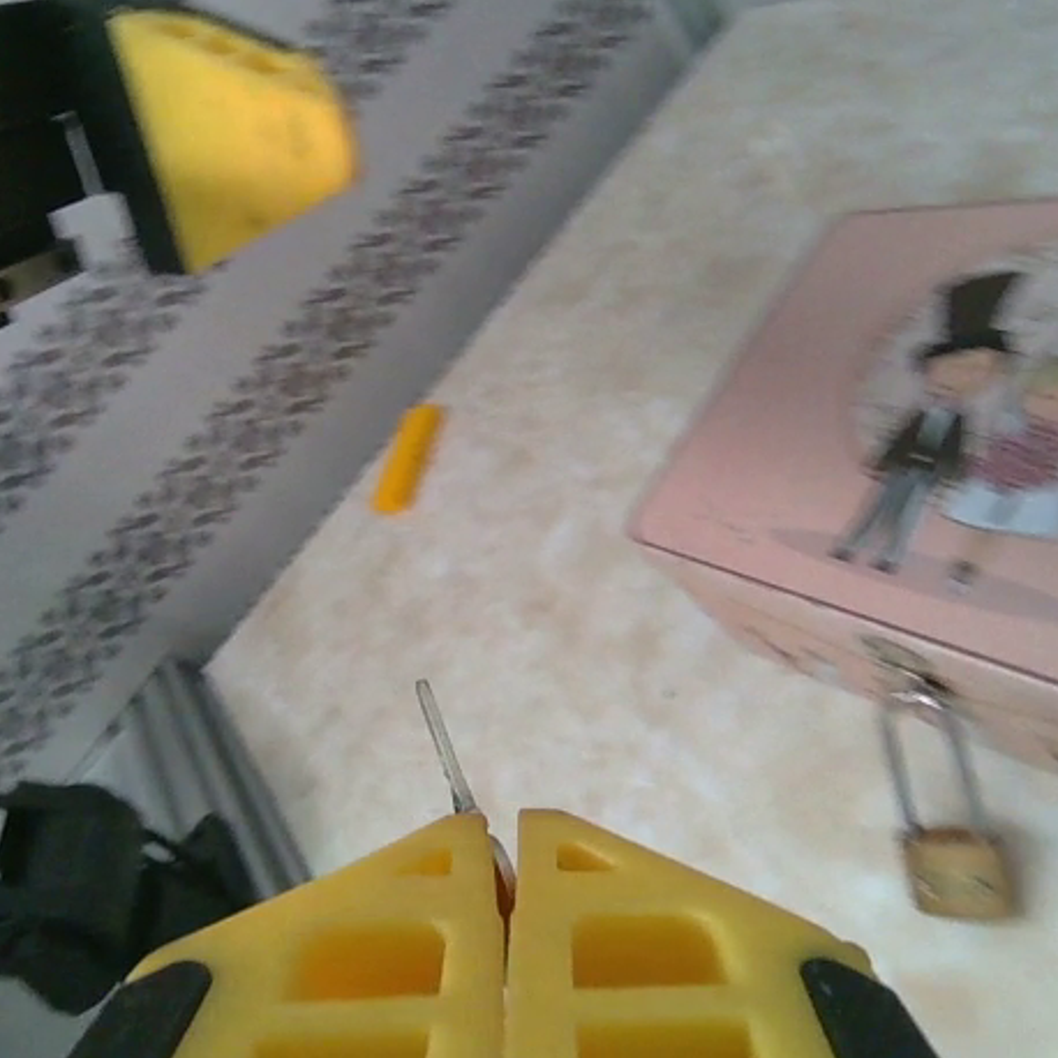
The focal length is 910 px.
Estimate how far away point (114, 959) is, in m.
0.416
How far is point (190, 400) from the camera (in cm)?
71.3
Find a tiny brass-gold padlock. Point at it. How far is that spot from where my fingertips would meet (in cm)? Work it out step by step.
Where the fingertips would meet: at (496, 863), depth ≈ 9.3 cm
Tiny brass-gold padlock: at (955, 862), depth ≈ 28.0 cm
Forward = object depth - fingertip depth = 28.0 - 9.3 = 18.7 cm
Right of the fingertips ≈ 14.4 cm
Down from the fingertips ≈ 7.1 cm
Distance = √(forward² + right² + down²) = √(18.7² + 14.4² + 7.1²) = 24.6 cm
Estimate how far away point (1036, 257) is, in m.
0.311
